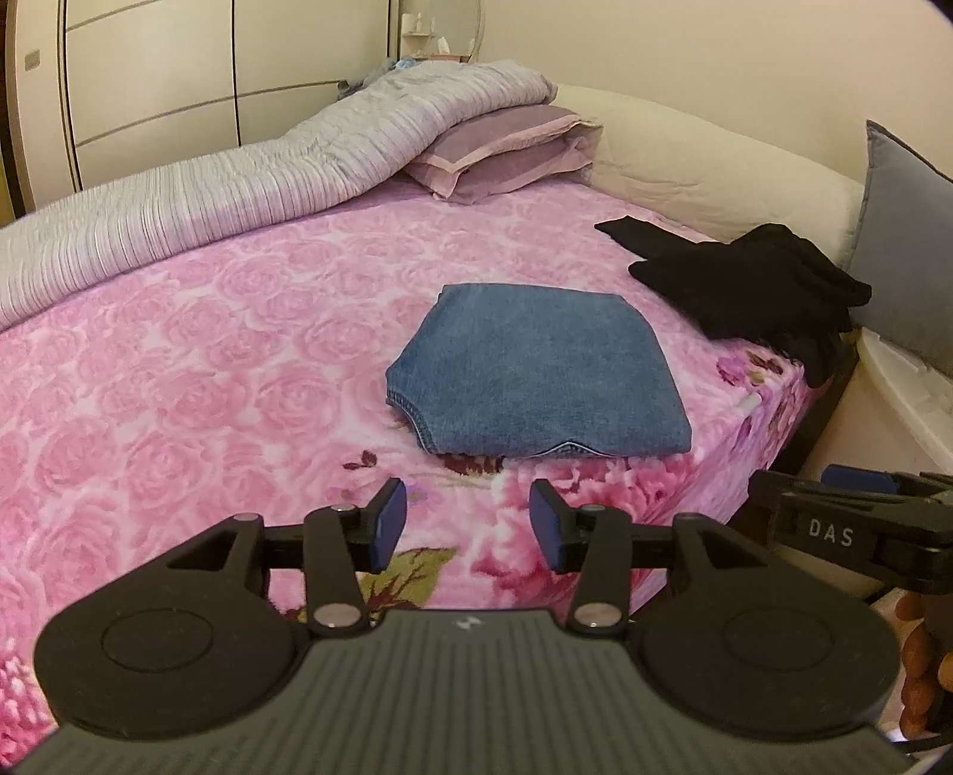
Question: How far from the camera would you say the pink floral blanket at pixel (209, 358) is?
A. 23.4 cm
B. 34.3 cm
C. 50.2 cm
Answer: C. 50.2 cm

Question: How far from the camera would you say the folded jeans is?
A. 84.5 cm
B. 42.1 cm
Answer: B. 42.1 cm

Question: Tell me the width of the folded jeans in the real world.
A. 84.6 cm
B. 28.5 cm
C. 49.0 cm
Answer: B. 28.5 cm

